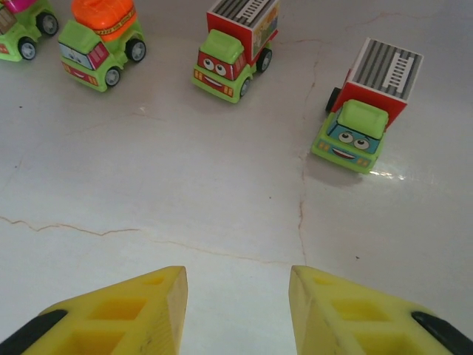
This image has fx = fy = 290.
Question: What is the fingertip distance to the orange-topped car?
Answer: About 13.7 cm.

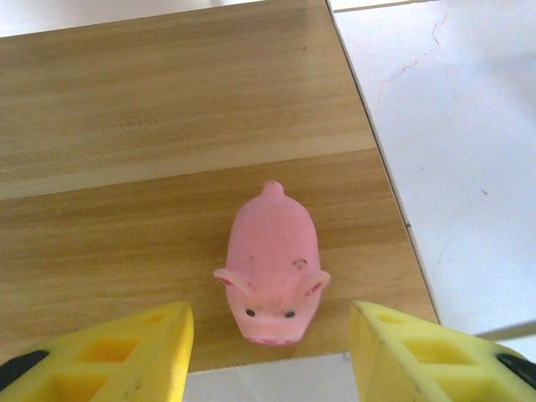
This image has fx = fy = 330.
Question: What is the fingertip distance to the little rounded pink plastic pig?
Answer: About 1.6 cm.

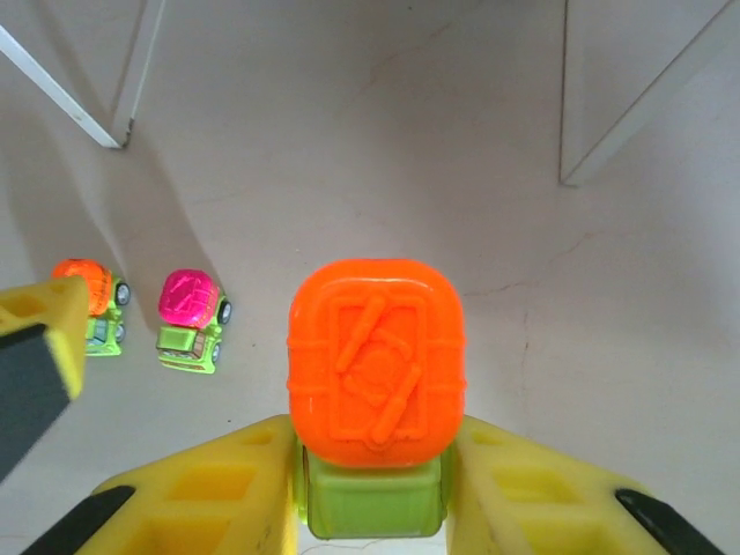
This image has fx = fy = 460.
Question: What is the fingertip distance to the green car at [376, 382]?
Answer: About 3.2 cm.

